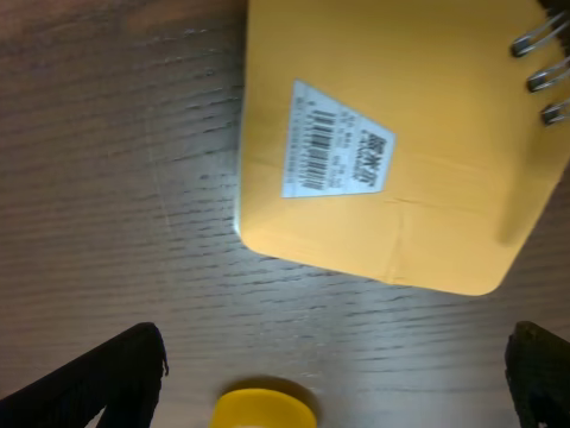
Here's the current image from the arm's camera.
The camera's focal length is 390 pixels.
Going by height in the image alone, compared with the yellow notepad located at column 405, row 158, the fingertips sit lower.
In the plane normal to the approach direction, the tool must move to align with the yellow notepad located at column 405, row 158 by 1.8 centimetres right and 4.4 centimetres up.
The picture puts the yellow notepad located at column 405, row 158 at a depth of 9.4 centimetres.
